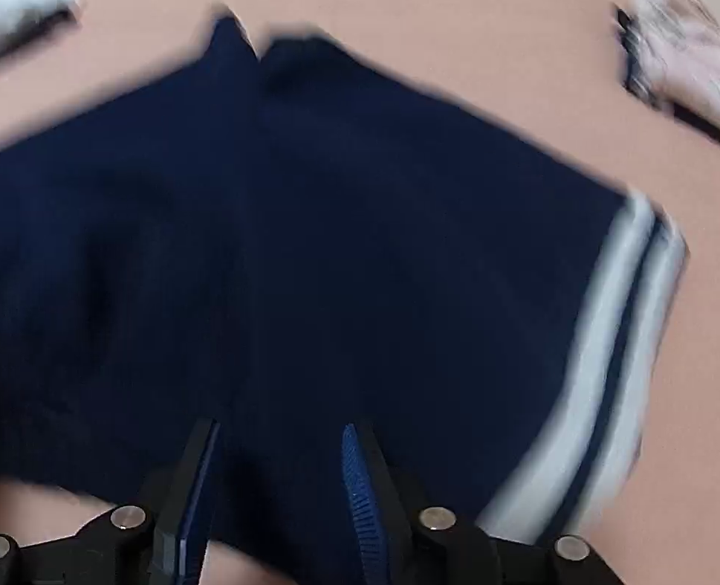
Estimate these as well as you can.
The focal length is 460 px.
Which sits closer to the camera, the point at column 149, row 516 or the point at column 386, row 379, in this frame?
the point at column 149, row 516

If I drew a straight line from the point at column 149, row 421 to the point at column 68, row 94, how long would it be?
293 millimetres

For this image, determine the depth of the point at column 149, row 421.
167 millimetres

Say whether the point at column 568, row 373 is located less than 400 millimetres from the camera that shot this. Return a boolean.
true

At what distance from the camera does the point at column 79, row 224 appear?
209 millimetres

I need to know: is the point at column 68, row 94 over 180 millimetres from the camera? Return a boolean.
true

Let me know the depth of the point at column 282, row 284.
194 millimetres

